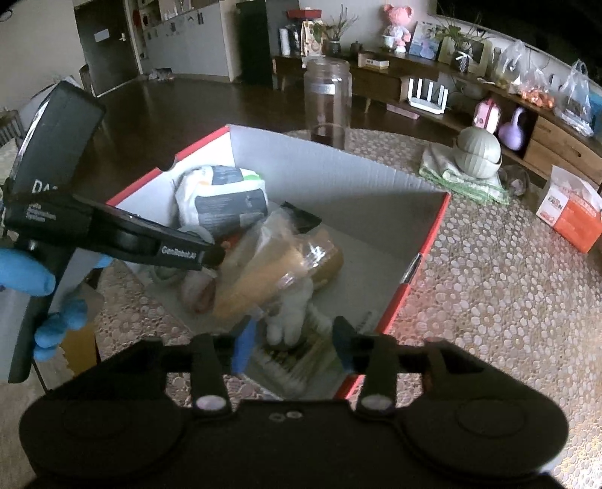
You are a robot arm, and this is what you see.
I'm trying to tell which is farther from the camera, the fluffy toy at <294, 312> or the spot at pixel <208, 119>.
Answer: spot at pixel <208, 119>
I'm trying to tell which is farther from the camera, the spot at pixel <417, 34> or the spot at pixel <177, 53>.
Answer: spot at pixel <177, 53>
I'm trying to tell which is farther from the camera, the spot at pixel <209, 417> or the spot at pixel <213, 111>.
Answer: spot at pixel <213, 111>
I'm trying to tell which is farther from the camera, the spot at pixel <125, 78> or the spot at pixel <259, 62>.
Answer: spot at pixel <125, 78>
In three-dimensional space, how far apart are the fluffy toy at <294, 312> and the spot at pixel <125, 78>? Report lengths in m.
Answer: 5.45
